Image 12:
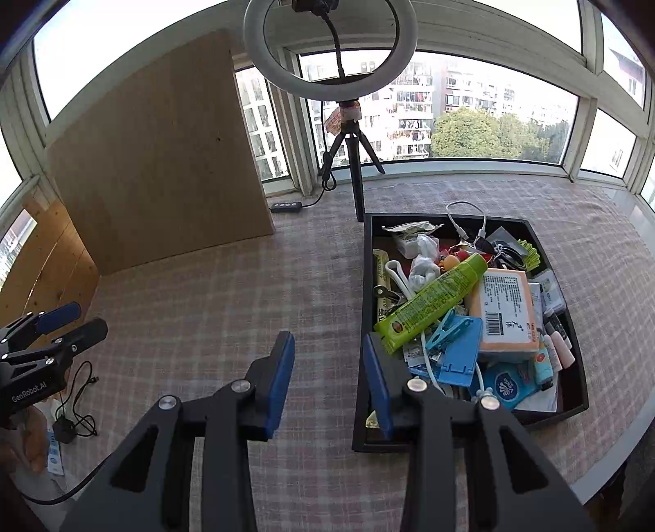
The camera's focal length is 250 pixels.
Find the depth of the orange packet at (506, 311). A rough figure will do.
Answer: 0.23 m
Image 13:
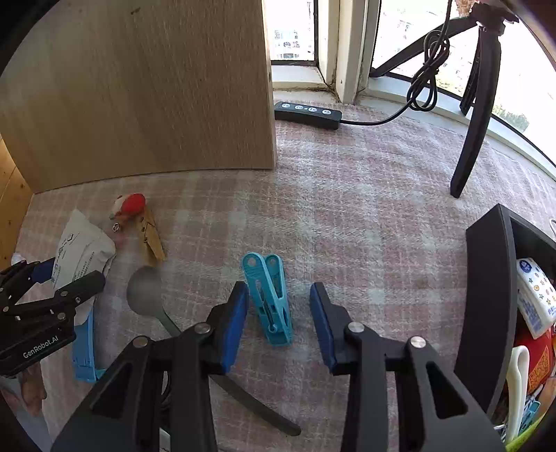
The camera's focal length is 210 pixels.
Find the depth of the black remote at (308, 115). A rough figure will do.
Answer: 0.18 m
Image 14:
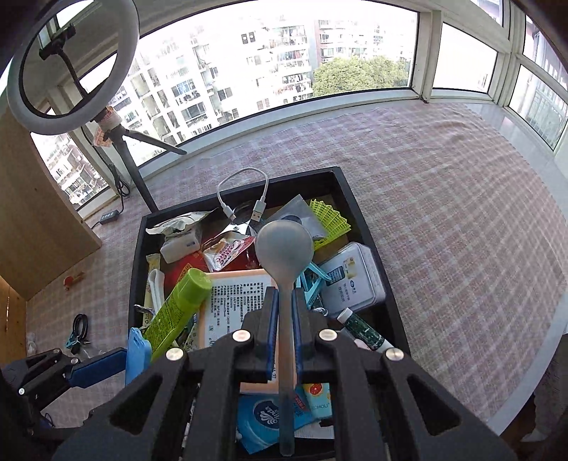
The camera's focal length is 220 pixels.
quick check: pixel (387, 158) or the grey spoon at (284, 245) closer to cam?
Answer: the grey spoon at (284, 245)
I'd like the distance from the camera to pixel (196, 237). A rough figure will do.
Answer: 0.26 m
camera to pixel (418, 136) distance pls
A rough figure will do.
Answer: 0.39 m
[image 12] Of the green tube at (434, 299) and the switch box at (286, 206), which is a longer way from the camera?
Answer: the switch box
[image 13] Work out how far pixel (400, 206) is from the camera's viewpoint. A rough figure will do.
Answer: 0.14 m
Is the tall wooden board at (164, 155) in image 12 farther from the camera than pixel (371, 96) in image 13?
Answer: yes
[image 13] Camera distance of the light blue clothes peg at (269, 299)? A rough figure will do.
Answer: 0.11 m
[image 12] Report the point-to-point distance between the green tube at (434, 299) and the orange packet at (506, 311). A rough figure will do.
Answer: 0.09 m
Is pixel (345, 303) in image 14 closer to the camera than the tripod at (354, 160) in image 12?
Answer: yes
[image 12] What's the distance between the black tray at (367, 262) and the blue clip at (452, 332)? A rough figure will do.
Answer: 0.15 m
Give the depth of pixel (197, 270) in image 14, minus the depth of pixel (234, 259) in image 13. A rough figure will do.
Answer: 0.04 m
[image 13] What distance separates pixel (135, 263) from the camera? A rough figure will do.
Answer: 0.14 m
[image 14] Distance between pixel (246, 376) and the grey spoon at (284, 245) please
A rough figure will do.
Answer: 0.08 m
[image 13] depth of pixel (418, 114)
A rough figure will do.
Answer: 0.19 m
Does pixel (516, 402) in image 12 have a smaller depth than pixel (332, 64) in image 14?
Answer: yes
